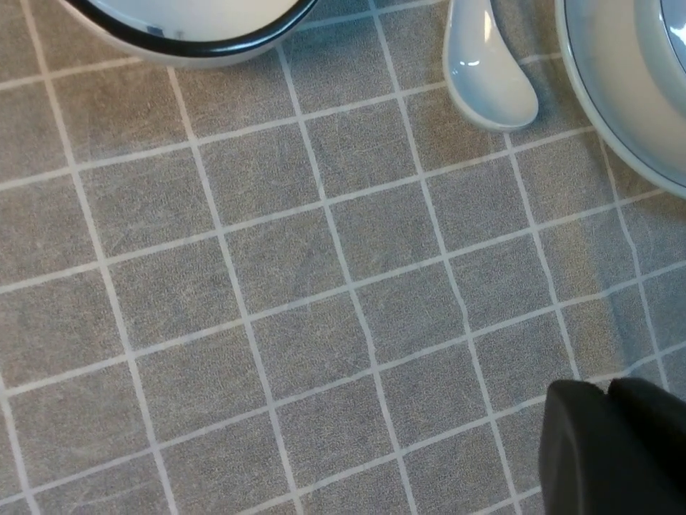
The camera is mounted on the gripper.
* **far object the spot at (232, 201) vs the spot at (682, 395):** spot at (682, 395)
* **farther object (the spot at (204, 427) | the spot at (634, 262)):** spot at (634, 262)
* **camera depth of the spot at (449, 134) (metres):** 0.31
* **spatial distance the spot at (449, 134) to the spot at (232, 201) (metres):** 0.11
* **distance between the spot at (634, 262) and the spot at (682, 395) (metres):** 0.07
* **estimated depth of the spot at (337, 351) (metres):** 0.29
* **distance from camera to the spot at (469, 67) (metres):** 0.31
